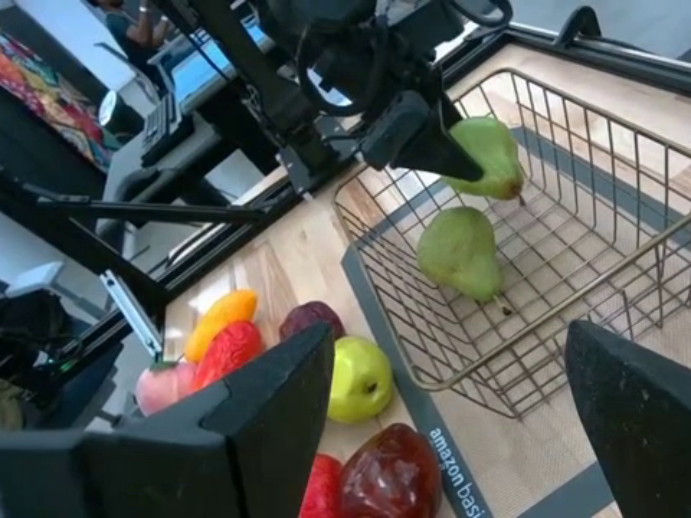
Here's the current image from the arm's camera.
(1) how much to move the arm left or right and up or down so it lines up with the dark red apple located at (392,472)
Measure in cm. Reply in plain English.
Solution: To line the gripper up with the dark red apple located at (392,472), it should move 2.4 cm left and 18.3 cm down.
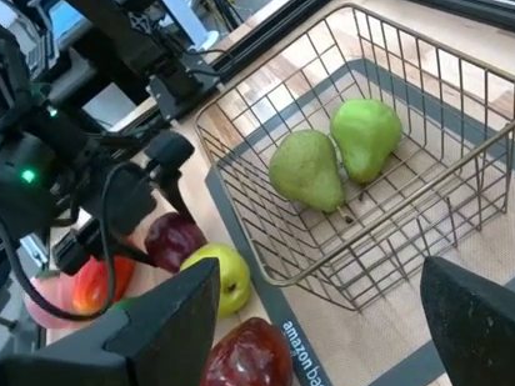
(2) how much to move the arm left or right and up or down so it lines up with the dark red apple located at (248,370)
Measure in cm. Reply in plain English.
Solution: To line the gripper up with the dark red apple located at (248,370), it should move 4.1 cm left and 16.7 cm down.
